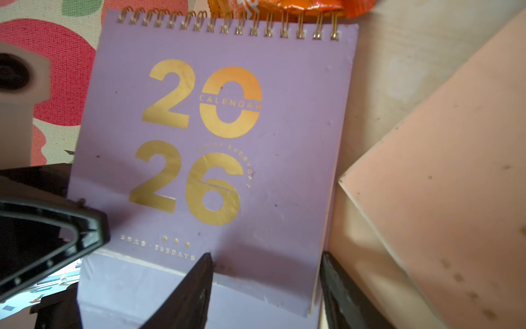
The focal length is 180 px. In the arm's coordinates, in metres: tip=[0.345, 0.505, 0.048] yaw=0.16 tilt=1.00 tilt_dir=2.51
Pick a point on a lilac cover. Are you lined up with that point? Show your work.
Lilac cover: pixel (265, 248)
Spot straight below the gripper: (265, 263)
Gap right in the image ≈ 0.003 m
Gap up in the image ≈ 0.008 m
Image right, in the arm's axes = (cos(yaw), sin(yaw)) = (cos(0.16), sin(0.16)) = (0.987, 0.159)
Image up, in the arm's axes = (-sin(yaw), cos(yaw)) = (-0.159, 0.987)
Move = gap right * image right + gap up * image up = 0.003 * (0.987, 0.159) + 0.008 * (-0.159, 0.987) = (0.002, 0.008) m
New position = tip + move = (0.345, 0.505) + (0.002, 0.008) = (0.347, 0.513) m
Distance to move = sqrt(0.002^2 + 0.008^2) = 0.008 m
Lined up (within 0.02 m)? 0.008 < 0.02, so yes
